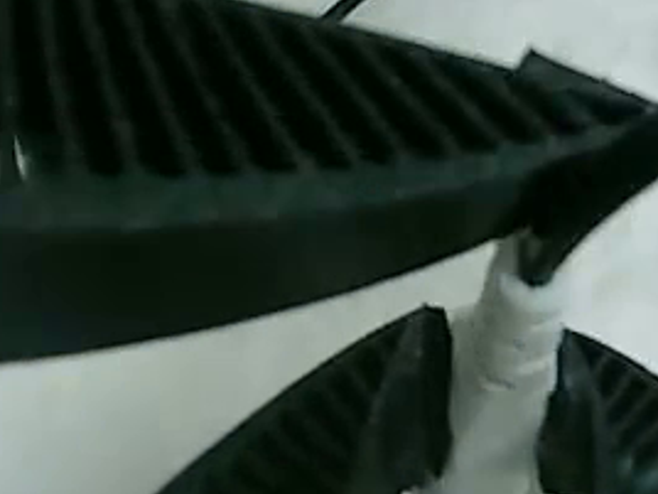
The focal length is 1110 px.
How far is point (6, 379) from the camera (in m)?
0.206
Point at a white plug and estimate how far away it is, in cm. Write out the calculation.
Location: (492, 428)
Edges: (453, 377), (547, 397)
Span in the image = √((547 − 453)² + (397 − 377)²) = 96 px
Real span ≈ 1.1 cm
Distance from the camera = focal length × real span ÷ span in the image = 1110 × 1.1 ÷ 96 = 12.7 cm
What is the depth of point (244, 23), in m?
0.089
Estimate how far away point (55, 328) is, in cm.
7.2
